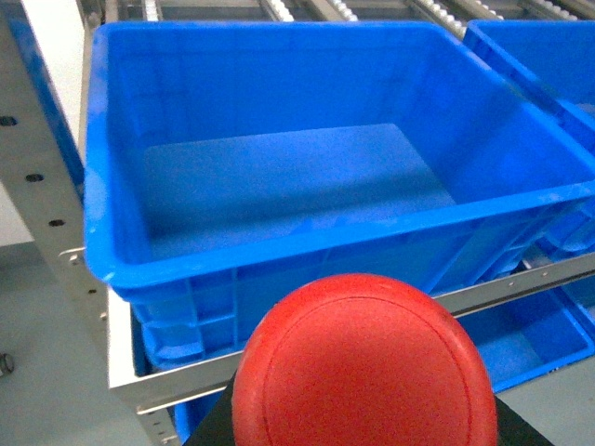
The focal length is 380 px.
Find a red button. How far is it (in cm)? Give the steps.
Location: (364, 373)
Endpoints: (241, 360), (482, 360)
Size in the image = 482 - 241 = 241 px
Actual size ≈ 4.4 cm
Distance from the camera = focal length × actual size / size in the image = 380 × 4.4 / 241 = 6.9 cm
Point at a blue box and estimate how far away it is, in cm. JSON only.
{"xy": [279, 251], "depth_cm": 23.7}
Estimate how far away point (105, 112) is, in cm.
31.2
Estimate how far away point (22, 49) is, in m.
0.243
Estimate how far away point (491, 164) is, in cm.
47.4
